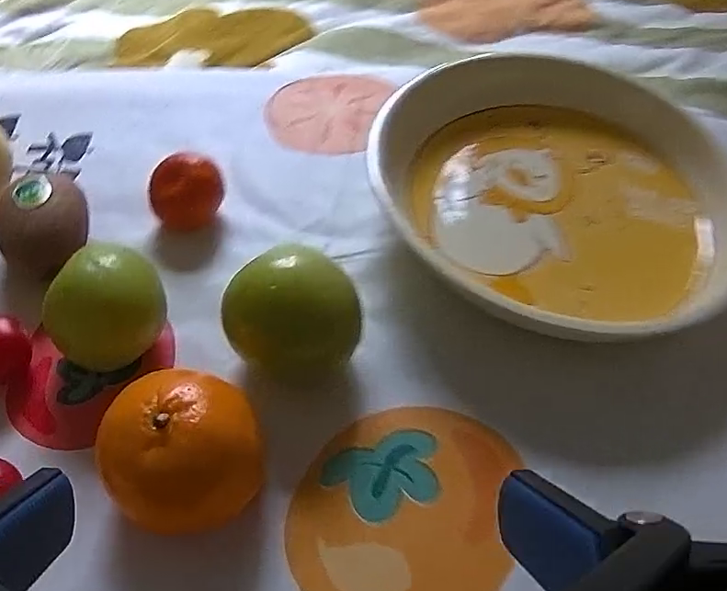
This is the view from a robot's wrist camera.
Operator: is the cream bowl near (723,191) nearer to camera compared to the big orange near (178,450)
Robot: no
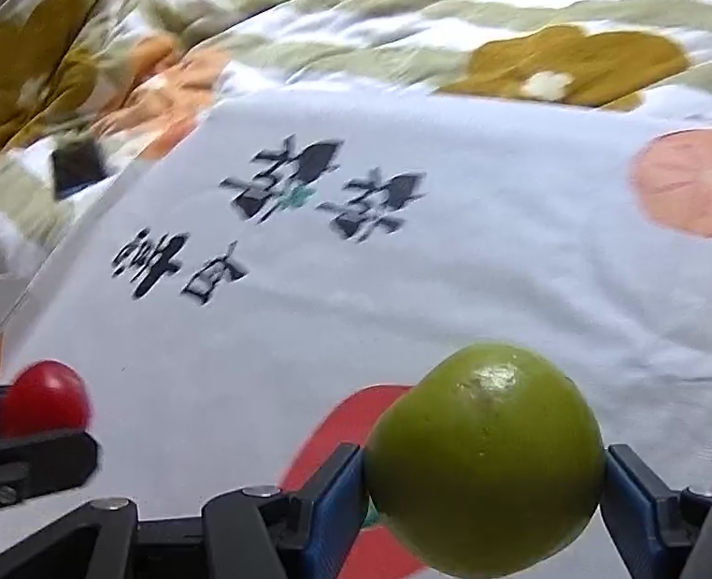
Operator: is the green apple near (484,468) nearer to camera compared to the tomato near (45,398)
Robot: yes
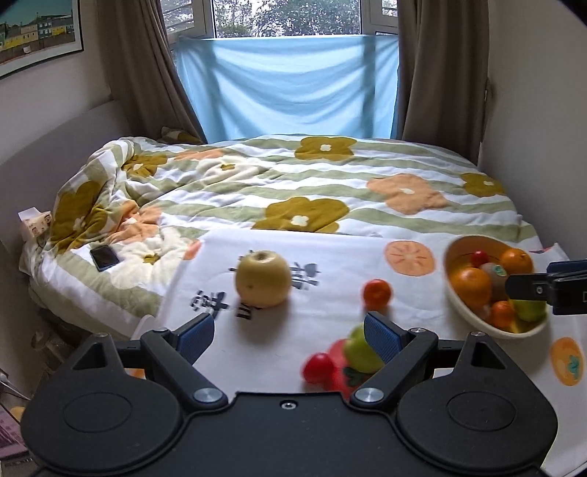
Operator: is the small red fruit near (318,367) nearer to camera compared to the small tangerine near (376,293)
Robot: yes
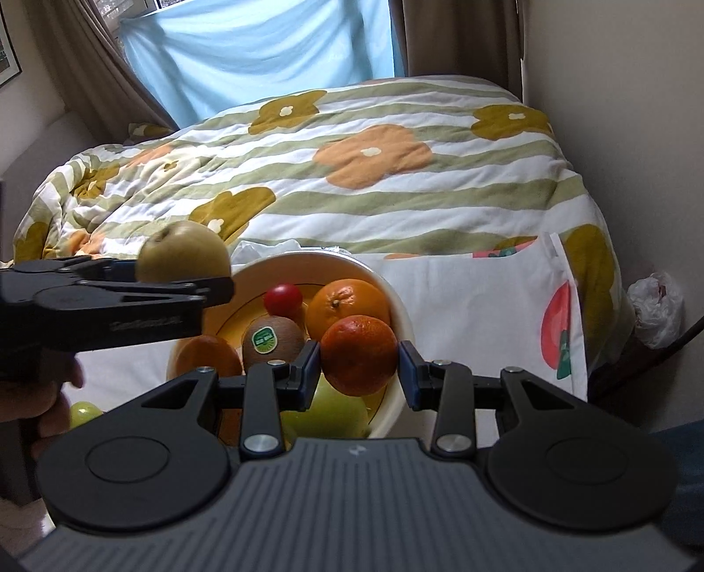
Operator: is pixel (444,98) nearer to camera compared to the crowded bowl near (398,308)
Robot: no
